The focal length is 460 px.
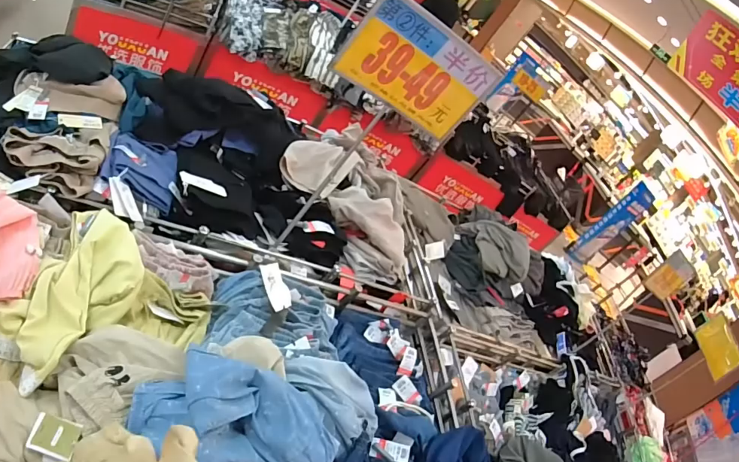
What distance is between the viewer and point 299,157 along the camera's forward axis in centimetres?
142.2

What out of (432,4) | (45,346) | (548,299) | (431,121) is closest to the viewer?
(45,346)

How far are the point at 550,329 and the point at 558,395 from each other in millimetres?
388

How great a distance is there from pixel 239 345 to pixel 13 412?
0.417m

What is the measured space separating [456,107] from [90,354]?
34.23 inches

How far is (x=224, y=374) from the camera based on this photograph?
640 millimetres

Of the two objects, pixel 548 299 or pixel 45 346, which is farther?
pixel 548 299

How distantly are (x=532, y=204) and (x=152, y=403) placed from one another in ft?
10.970

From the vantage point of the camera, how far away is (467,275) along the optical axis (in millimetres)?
1826

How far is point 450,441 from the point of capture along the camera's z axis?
1054 mm

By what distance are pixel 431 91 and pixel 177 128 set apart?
0.734 meters

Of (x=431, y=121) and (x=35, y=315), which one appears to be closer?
(x=35, y=315)

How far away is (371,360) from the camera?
1.188 metres

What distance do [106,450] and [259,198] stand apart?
86.3 centimetres

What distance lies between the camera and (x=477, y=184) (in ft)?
11.004

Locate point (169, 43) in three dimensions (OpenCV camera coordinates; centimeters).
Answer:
(-97.5, -103.1, 214.6)

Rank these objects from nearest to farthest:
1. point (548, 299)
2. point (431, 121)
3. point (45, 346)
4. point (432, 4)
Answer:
1. point (45, 346)
2. point (431, 121)
3. point (548, 299)
4. point (432, 4)

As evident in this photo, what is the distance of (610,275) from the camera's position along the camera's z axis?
8300mm

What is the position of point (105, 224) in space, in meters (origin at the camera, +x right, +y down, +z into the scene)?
(-0.538, -0.027, 0.846)

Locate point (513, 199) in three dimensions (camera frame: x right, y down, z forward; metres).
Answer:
(1.144, -0.273, 3.518)

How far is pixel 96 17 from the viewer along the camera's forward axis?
1.952 meters

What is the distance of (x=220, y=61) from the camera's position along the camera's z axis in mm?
2330
